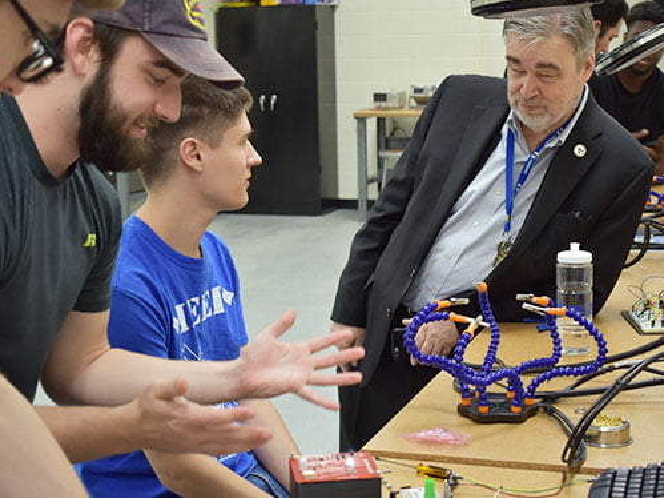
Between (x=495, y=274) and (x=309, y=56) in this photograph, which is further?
(x=309, y=56)

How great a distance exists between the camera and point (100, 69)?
60.1 inches

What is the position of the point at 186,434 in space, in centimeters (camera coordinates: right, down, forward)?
(-19, 24, 132)

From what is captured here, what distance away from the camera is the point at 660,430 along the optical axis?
1.68m

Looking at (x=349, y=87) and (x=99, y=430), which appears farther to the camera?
(x=349, y=87)

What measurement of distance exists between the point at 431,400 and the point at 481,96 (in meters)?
0.95

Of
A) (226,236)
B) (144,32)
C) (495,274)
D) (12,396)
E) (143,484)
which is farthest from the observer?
(226,236)

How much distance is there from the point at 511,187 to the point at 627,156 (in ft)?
0.90

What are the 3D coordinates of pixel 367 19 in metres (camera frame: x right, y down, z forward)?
(0.28, -1.78, 7.85)

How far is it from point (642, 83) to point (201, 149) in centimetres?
260

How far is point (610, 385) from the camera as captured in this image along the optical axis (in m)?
1.86

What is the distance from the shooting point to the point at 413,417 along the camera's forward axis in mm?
1766

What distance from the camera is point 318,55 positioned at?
25.7 ft

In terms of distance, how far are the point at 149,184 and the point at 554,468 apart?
0.97 meters

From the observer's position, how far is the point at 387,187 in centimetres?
260

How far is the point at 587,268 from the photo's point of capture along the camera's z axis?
2259 millimetres

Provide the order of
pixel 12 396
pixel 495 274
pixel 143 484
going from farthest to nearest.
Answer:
pixel 495 274, pixel 143 484, pixel 12 396

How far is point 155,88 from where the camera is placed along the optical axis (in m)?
1.57

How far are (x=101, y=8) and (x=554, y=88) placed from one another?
54.2 inches

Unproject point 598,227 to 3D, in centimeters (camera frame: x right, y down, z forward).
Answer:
(62, -5, 236)

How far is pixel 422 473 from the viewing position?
1.53 metres

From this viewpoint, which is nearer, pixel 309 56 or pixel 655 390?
pixel 655 390

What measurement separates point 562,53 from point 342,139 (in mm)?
5972
